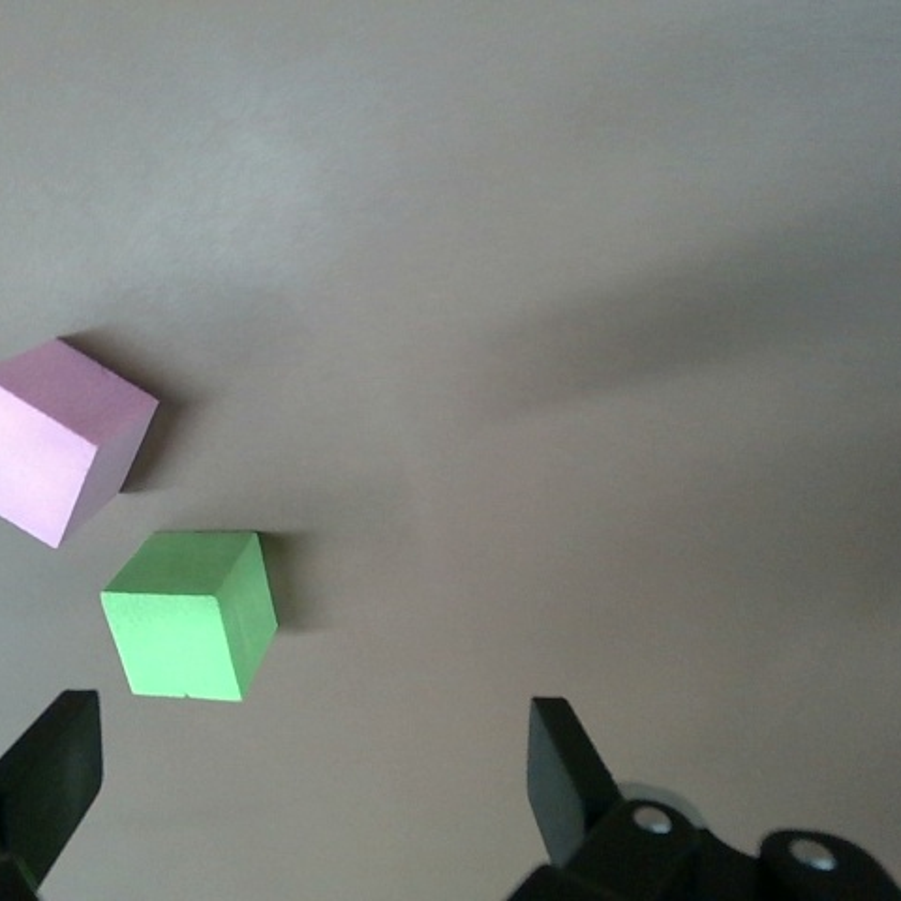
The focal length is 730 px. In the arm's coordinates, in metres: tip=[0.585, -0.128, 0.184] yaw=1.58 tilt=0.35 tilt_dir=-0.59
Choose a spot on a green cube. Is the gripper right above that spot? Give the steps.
Green cube: at (188, 605)
Where the gripper would land: (422, 443)
Gap right in the image ≈ -0.098 m
Gap up in the image ≈ -0.062 m
Image right, in the arm's axes = (cos(yaw), sin(yaw)) = (cos(1.58), sin(1.58)) = (-0.009, 1.000)
Image up, in the arm's axes = (-sin(yaw), cos(yaw)) = (-1.000, -0.009)
Move = gap right × image right + gap up × image up = -0.098 × (-0.009, 1.000) + (-0.062) × (-1.000, -0.009) = (0.063, -0.097) m
New position = tip + move = (0.585, -0.128) + (0.063, -0.097) = (0.648, -0.225) m
Length of the move = √(0.063² + (-0.097)²) = 0.116 m
Lined up (within 0.02 m)? 0.116 ≥ 0.02, so no
